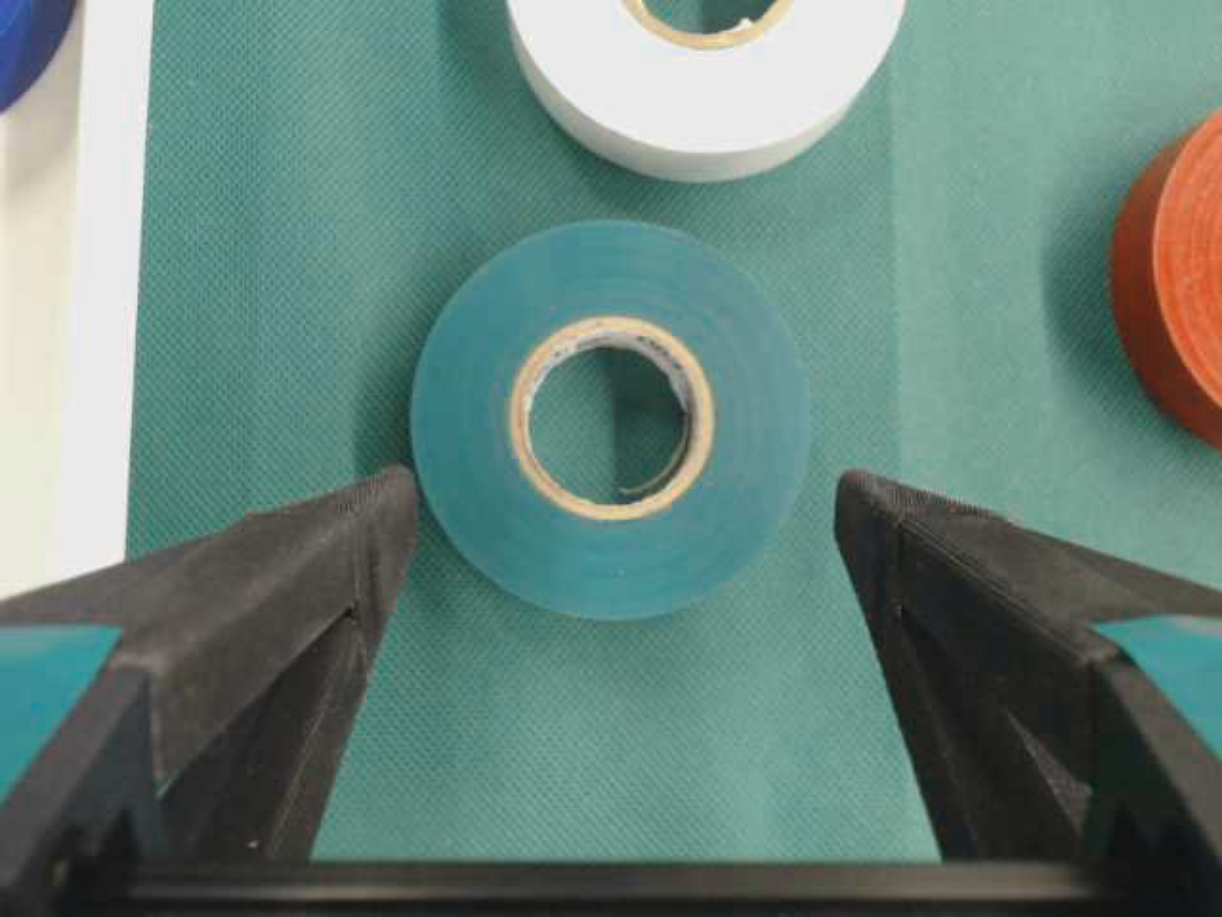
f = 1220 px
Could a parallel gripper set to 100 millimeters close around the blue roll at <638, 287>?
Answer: yes
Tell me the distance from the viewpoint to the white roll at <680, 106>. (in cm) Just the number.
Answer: 22.2
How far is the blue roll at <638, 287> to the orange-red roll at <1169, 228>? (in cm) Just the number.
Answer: 9.9
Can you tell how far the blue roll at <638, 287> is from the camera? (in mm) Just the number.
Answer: 220
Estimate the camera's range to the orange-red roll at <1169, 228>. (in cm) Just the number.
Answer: 22.4
